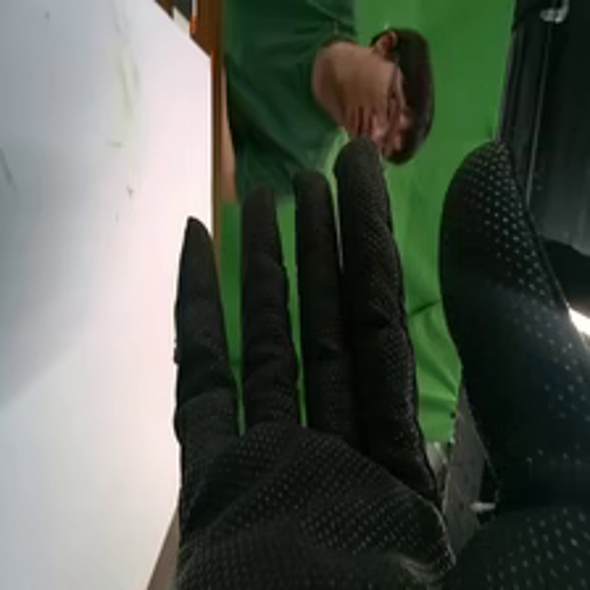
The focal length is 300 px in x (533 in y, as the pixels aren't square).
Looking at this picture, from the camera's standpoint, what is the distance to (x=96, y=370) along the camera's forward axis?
19.4cm

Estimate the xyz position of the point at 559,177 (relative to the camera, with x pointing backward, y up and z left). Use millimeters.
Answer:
(-1996, 439, -1772)

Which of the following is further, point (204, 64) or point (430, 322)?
point (430, 322)

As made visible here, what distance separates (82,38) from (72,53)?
11 mm

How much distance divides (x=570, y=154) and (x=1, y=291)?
2.68m

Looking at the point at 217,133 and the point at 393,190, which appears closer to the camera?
the point at 217,133

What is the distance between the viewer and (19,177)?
0.452 ft

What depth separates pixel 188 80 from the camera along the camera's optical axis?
0.32m

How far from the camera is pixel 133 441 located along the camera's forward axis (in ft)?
0.79

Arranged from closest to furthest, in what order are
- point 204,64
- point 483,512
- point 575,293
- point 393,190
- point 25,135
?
point 25,135
point 204,64
point 393,190
point 575,293
point 483,512

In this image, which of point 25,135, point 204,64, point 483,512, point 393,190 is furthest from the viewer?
point 483,512

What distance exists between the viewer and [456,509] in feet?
8.86

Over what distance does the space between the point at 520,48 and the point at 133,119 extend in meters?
3.03

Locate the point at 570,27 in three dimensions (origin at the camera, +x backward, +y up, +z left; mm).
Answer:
(-2012, 1014, -1849)

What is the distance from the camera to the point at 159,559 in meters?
0.30

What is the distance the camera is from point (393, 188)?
1.38 meters

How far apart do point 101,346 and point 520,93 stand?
300.4 cm

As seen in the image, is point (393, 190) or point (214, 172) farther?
point (393, 190)

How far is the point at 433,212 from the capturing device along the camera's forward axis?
1.38 meters

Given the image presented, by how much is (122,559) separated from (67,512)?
75 millimetres

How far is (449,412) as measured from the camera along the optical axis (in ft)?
4.87

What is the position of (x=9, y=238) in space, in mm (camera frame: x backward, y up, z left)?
(-134, 14, 131)

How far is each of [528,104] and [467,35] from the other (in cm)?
138.5
